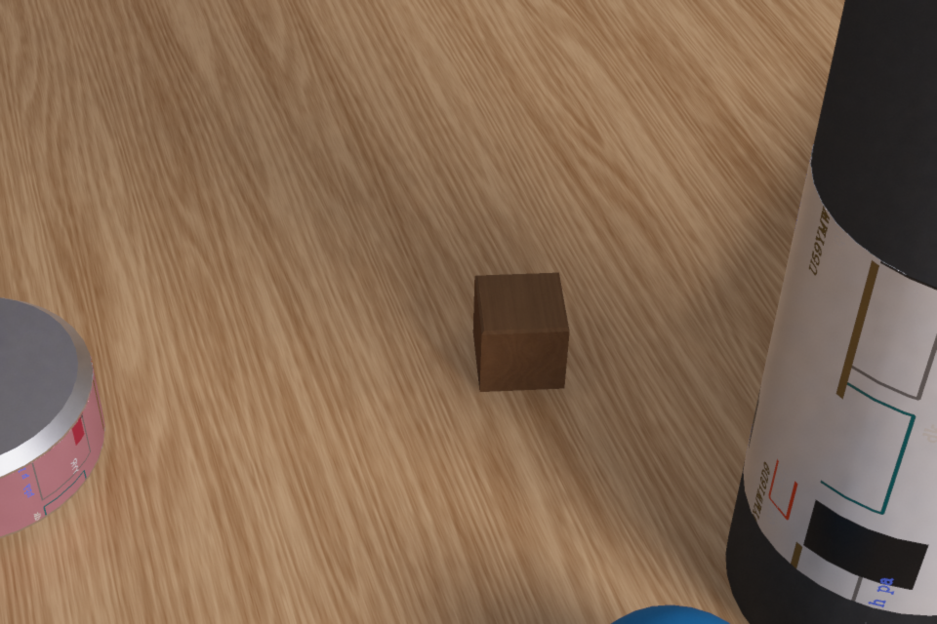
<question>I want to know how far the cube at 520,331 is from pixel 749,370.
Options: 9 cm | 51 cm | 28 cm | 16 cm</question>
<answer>9 cm</answer>
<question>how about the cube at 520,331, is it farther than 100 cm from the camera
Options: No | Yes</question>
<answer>No</answer>
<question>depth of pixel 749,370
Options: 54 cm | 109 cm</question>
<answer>54 cm</answer>
